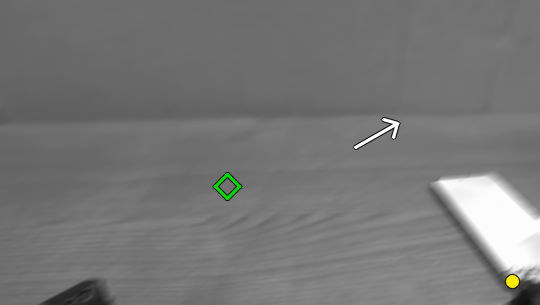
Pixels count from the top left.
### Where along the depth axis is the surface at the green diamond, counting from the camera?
Around 0.453 m.

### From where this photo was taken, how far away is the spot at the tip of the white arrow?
Around 0.583 m.

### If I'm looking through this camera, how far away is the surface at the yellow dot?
Around 0.294 m.

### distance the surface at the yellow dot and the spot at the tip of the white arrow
Around 0.323 m.

